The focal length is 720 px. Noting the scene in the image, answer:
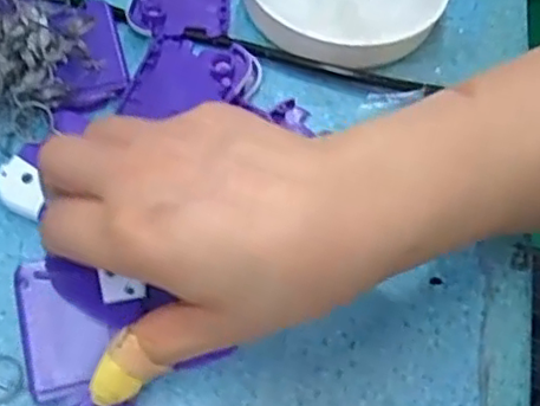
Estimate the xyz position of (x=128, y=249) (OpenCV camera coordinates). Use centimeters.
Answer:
(-4.7, 1.5, 23.8)

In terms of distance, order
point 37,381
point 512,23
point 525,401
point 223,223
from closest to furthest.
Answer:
1. point 223,223
2. point 37,381
3. point 525,401
4. point 512,23

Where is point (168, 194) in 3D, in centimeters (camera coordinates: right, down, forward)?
(-3.4, -0.3, 23.7)

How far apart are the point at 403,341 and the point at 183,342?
0.101 metres

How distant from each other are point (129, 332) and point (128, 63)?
0.149m

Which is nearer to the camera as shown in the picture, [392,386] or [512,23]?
[392,386]

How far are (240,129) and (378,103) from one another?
122mm

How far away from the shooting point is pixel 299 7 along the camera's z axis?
0.356m

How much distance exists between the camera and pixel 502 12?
0.408m

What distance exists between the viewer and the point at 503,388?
30.7 cm

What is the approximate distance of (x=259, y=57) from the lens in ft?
1.198

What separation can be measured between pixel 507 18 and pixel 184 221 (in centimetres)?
25.7

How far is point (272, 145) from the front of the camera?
253mm

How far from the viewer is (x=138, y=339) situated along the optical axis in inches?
10.34

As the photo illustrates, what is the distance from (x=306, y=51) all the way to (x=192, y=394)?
172mm

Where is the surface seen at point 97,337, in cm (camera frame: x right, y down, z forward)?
(-6.8, 5.3, 28.5)

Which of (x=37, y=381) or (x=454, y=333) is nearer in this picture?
(x=37, y=381)

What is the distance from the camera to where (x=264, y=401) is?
0.965 feet

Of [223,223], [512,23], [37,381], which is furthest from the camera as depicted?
[512,23]

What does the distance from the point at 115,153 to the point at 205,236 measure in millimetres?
50

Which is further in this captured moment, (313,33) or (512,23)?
(512,23)

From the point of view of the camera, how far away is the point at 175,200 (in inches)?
9.32

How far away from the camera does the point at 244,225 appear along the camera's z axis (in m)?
0.236
